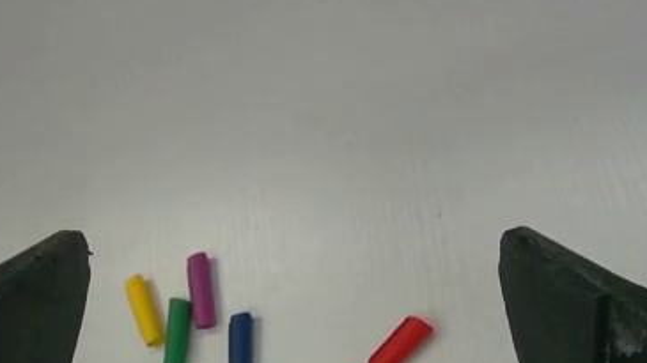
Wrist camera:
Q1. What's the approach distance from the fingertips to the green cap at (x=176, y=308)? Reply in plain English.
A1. Estimated 0.102 metres.

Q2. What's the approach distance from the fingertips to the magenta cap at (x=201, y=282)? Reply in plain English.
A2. Estimated 0.114 metres.

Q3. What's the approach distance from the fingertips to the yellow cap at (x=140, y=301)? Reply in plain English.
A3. Estimated 0.111 metres.

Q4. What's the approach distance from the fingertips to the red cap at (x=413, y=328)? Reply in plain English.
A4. Estimated 0.068 metres.

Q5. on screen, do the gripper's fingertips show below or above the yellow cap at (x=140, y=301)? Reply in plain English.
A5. In the picture, the gripper's fingertips are above the yellow cap at (x=140, y=301).

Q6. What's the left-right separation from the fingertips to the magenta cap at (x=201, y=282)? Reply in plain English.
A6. Around 0.053 metres left.

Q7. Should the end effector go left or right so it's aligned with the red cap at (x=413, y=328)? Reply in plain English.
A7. For the red cap at (x=413, y=328), it's right.

